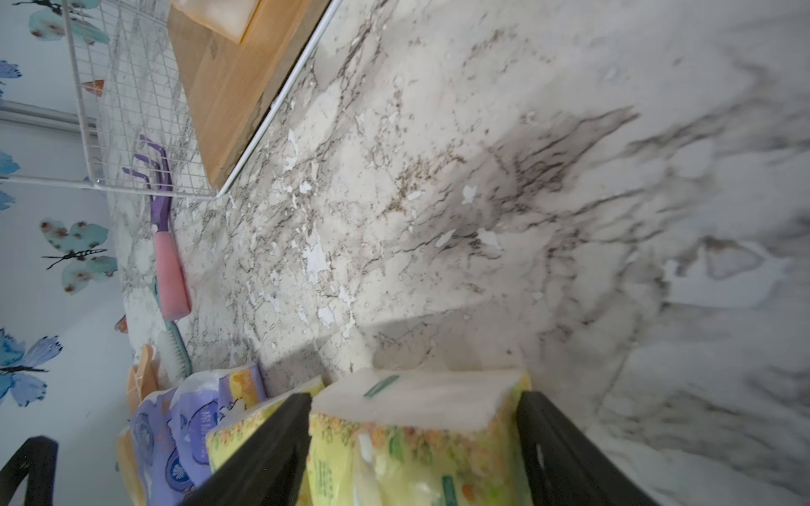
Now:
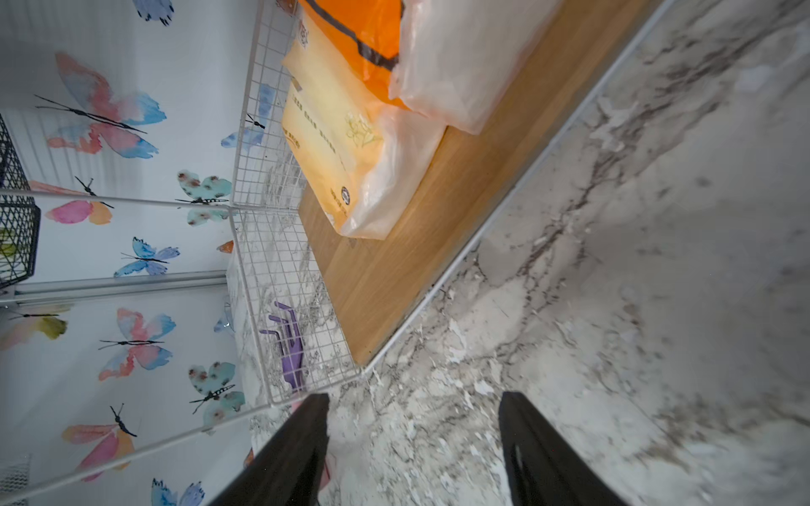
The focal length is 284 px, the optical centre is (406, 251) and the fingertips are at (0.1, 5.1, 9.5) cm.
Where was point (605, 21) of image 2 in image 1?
out of view
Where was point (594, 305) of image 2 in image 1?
[378, 96]
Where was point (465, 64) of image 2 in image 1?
out of view
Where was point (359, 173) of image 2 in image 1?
out of view
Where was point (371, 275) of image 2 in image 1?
[226, 88]
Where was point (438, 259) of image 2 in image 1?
[278, 59]
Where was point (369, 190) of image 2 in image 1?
out of view
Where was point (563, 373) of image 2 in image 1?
[353, 160]
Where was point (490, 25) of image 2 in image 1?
out of view
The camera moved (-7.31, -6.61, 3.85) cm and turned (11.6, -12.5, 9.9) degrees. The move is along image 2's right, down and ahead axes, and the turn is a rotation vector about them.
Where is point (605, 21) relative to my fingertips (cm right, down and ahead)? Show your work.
Same point in image 1: out of view, so can't triangulate
Depth by eye ~ 10.7 cm
Right of the camera ~ 7.5 cm
Down from the camera ~ -8.1 cm
From the fingertips = (right, down, depth) - fingertips = (7.5, -8.1, 10.7) - (0.1, 5.1, 9.5) = (7.4, -13.2, 1.2) cm
Would the fingertips close on that exact spot? no
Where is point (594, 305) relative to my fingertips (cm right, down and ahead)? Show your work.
Same point in image 1: (378, 96)
Lens distortion: small
With the camera's turn undone = (378, 96) rotated by (-11.6, 12.5, -9.9) degrees = (421, 166)
Disparity in x = 421 - 594 = -173 px
Pixels from centre = 421 - 406 = 15 px
Depth = (focal length * move right - pixels from centre * move ahead) / disparity = (284 * (-7.31) - 15 * 3.85) / (-173) = (-2076.04 - 57.75) / (-173) = -2133.79 / (-173) = 12.3 cm
Right of the camera ~ 8.1 cm
Down from the camera ~ 2.2 cm
From the fingertips = (right, down, depth) - fingertips = (8.1, 2.2, 12.3) - (0.1, 5.1, 9.5) = (8.0, -2.9, 2.8) cm
Would the fingertips close on that exact spot? no
